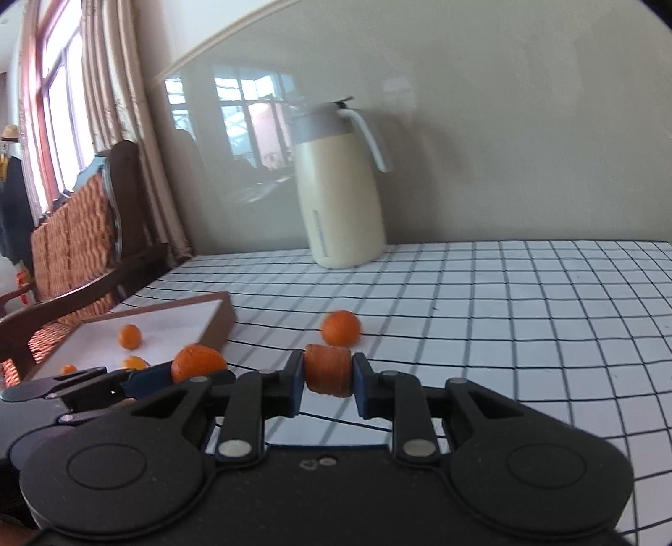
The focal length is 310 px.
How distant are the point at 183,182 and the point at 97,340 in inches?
20.37

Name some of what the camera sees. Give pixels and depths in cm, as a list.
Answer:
- wooden chair (84,252): 81.0 cm
- short carrot chunk (328,371): 12.6 cm
- tray (223,321): 38.4 cm

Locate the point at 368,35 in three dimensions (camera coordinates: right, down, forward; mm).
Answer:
(70, -461, 435)

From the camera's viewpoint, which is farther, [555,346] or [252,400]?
[555,346]

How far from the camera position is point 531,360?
236mm

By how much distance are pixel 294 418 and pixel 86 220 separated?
98.2cm

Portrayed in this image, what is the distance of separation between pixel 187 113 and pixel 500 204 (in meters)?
0.773

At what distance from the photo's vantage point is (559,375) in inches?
8.18

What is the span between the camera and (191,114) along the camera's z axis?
67.3 cm

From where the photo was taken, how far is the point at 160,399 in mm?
75

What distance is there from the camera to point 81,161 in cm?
117.9

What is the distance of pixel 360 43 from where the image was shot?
448 mm

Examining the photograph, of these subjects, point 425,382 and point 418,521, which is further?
point 425,382

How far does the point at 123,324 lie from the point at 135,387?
35.5 cm

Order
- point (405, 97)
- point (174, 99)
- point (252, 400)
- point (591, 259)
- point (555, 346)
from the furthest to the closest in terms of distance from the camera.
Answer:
point (174, 99), point (405, 97), point (591, 259), point (555, 346), point (252, 400)

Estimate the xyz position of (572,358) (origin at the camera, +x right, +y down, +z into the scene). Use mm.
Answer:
(221, 66, 217)

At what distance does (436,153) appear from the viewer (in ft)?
1.623

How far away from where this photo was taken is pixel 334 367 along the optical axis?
4.94 inches
